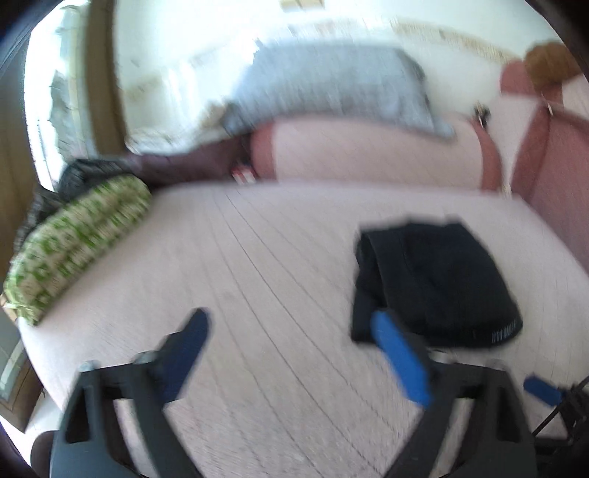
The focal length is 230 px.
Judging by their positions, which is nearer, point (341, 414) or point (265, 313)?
point (341, 414)

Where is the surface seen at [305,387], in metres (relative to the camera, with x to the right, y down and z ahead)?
(0.012, 0.120, 0.169)

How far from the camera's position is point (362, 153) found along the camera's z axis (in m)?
0.547

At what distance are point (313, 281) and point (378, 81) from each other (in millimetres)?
544

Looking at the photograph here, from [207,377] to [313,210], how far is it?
0.347 metres

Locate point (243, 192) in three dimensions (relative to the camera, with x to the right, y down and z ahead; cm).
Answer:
(-12.3, -14.2, 56.0)

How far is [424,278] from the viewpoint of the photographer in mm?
207

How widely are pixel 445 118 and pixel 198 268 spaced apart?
710 mm

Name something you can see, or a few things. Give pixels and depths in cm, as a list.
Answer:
- pants (437, 279): 20.1 cm

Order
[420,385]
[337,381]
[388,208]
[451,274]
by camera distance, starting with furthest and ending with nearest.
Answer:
[388,208], [451,274], [337,381], [420,385]

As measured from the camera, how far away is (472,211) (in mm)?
380

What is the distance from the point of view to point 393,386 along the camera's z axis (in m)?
0.156

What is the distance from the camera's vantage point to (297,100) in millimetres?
527

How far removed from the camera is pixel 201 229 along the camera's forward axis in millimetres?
420

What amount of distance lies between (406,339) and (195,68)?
1143 millimetres

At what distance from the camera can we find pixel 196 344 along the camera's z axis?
0.088m

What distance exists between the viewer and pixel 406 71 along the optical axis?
42.6cm

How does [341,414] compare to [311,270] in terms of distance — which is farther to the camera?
[311,270]
